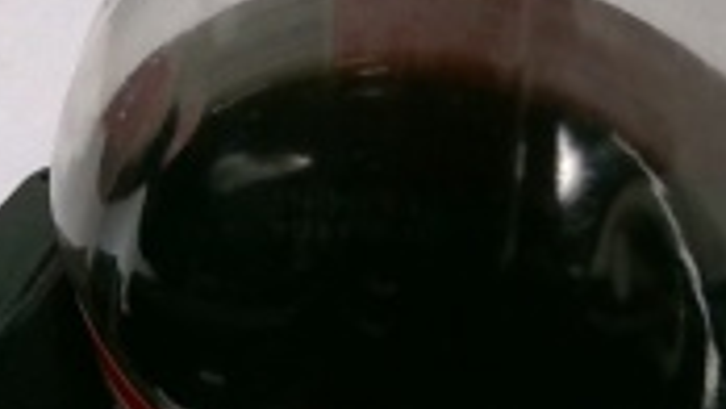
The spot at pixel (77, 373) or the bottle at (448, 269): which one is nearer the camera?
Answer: The bottle at (448, 269)
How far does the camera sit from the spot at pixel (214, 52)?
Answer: ~2.8 in
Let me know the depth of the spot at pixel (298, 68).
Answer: ~2.7 in
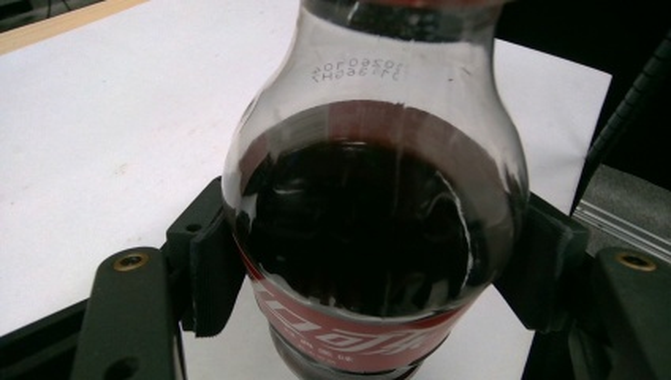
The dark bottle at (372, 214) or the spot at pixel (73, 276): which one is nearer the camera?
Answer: The dark bottle at (372, 214)
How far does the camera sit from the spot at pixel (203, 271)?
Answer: ~3.0 in
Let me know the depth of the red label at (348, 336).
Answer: ~3.0 in
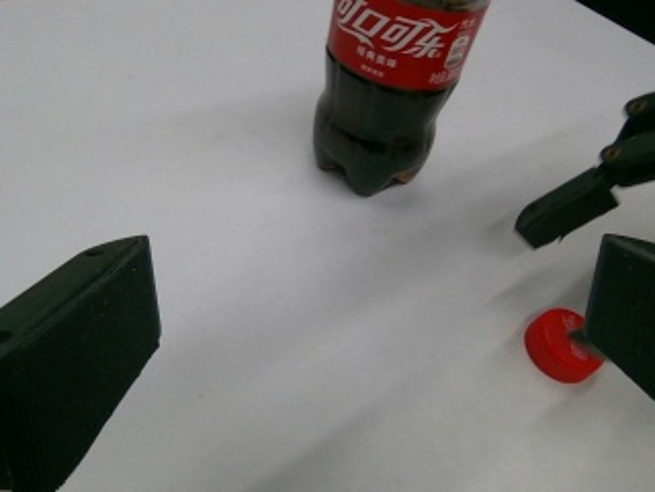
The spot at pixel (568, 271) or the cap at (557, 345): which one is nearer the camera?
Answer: The cap at (557, 345)
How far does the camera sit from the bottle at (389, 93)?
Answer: ~7.2 in
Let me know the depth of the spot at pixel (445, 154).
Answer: ~10.3 in
